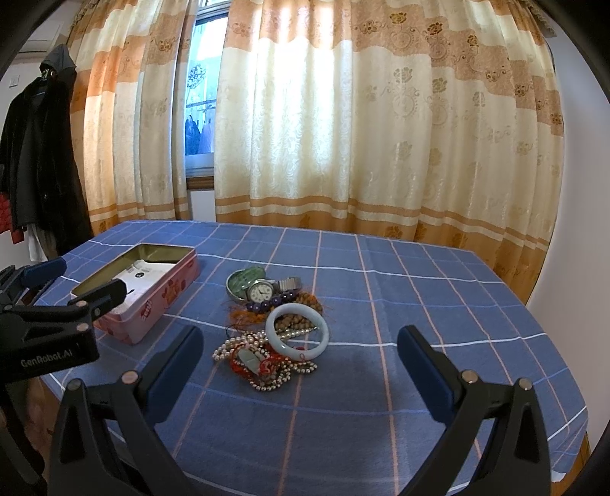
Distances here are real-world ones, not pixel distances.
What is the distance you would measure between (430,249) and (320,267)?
0.317 meters

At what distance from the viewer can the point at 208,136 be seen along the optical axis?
1009 mm

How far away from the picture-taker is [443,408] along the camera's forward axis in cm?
5.6

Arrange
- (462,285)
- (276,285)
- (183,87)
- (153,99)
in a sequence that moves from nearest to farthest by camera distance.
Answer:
(276,285), (462,285), (153,99), (183,87)

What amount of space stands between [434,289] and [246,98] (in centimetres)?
91.5

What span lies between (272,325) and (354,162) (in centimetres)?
76.7

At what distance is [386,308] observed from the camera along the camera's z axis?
32.2cm

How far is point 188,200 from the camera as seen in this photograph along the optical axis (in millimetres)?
1033

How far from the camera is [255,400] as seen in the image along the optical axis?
18.6cm

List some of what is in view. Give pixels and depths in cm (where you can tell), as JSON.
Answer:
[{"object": "watch", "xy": [263, 292], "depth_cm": 30.3}, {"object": "cloth", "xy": [419, 305], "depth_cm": 32.6}, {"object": "pale bangle", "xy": [297, 330]}, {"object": "green bangles", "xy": [248, 281]}]

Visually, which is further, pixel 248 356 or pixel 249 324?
pixel 249 324

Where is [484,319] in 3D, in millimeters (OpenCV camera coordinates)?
(306, 97, 283)

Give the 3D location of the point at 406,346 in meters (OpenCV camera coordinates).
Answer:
(0.049, 0.038, 0.091)

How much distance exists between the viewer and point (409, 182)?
78.9 cm

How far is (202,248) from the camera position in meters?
0.481

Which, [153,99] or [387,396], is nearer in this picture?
[387,396]

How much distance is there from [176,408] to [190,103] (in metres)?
1.306

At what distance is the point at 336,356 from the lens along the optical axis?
0.792ft
